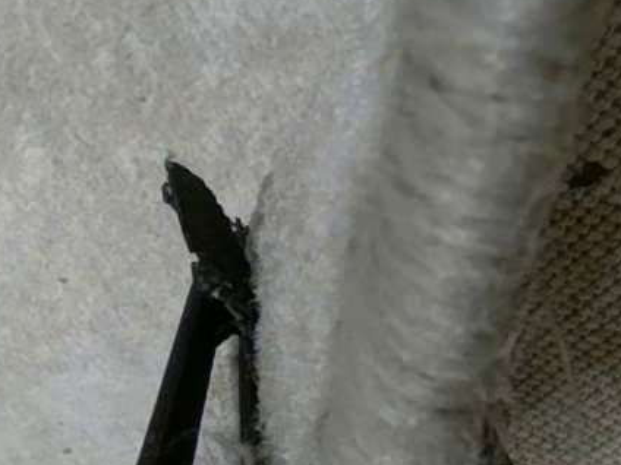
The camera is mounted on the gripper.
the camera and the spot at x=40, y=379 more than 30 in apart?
No.
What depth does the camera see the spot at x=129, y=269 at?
Somewhere near 17.9 in.
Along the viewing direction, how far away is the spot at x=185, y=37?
14.6 in, roughly.
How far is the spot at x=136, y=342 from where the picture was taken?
It's roughly 18.9 in from the lens.
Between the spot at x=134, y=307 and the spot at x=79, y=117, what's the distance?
Just about 4.1 in.
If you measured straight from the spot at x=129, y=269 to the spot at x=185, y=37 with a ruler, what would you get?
Somewhere around 5.1 in.
